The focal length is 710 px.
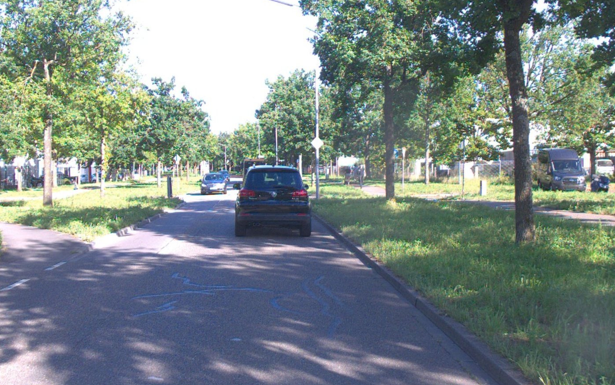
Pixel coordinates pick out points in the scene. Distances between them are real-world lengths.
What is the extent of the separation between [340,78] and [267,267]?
11.4 metres

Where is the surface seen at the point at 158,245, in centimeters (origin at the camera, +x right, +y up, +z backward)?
(-319, -108, -1524)

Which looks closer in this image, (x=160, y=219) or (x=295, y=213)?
(x=295, y=213)

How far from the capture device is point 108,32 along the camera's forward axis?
2354 centimetres

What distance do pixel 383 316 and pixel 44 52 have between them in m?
21.5

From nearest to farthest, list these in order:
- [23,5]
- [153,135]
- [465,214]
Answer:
[465,214], [23,5], [153,135]

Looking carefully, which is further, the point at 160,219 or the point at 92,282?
the point at 160,219

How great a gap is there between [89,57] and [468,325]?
2244cm

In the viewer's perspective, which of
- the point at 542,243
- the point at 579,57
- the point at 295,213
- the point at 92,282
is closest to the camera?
the point at 92,282

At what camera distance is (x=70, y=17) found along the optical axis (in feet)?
79.0

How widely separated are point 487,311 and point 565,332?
109 centimetres

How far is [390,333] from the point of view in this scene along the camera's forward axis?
7.02m

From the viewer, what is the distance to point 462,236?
1358cm

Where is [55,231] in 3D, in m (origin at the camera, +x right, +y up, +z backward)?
(-6.48, -0.96, -18.21)

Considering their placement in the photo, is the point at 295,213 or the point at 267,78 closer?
the point at 295,213

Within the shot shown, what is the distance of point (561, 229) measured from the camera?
1375 cm

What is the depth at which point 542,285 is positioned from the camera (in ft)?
26.4

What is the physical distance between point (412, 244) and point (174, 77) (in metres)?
51.2

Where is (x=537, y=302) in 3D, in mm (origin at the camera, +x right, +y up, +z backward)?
(2243, -1018, -7071)

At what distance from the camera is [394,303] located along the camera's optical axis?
332 inches

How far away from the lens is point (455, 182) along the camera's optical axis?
54932 millimetres

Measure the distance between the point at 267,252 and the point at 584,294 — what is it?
7522 mm

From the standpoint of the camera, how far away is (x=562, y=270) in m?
9.24
